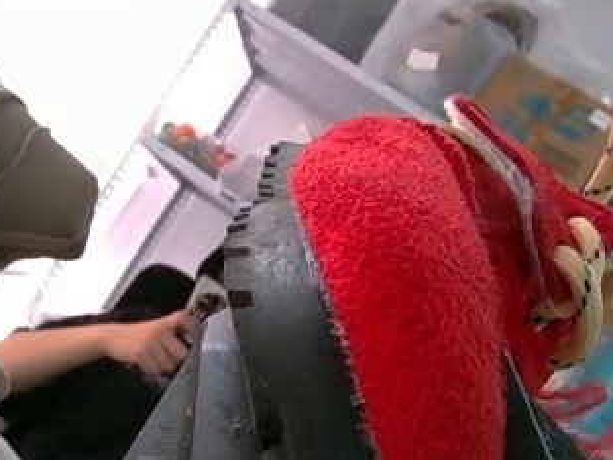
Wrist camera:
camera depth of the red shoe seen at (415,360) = 6.2 centimetres
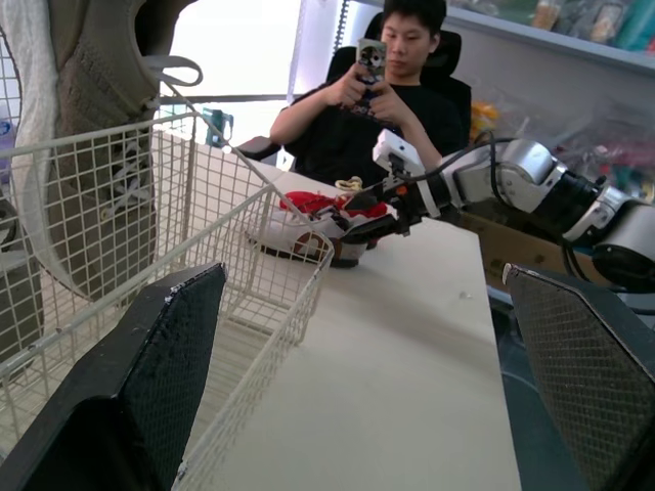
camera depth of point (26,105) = 25.5 centimetres
